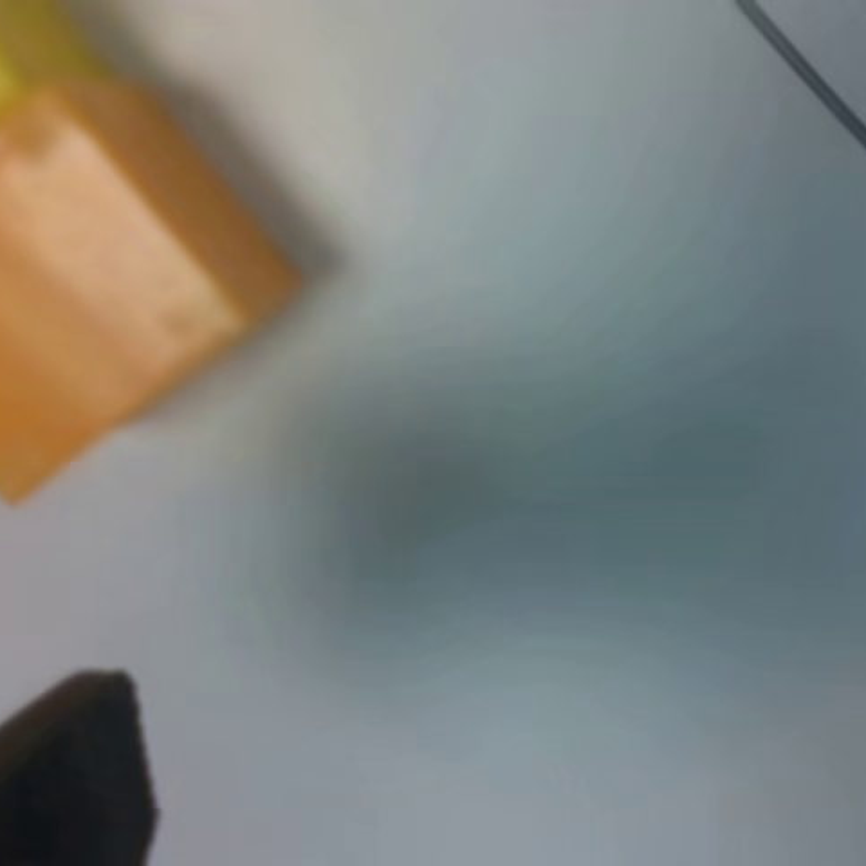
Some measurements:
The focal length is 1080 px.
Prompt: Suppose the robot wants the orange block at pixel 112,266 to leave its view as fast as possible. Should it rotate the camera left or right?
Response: right

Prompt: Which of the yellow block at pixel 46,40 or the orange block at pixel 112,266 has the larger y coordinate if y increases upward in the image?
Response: the yellow block

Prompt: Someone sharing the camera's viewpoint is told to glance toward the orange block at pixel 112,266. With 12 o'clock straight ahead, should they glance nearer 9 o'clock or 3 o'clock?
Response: 9 o'clock

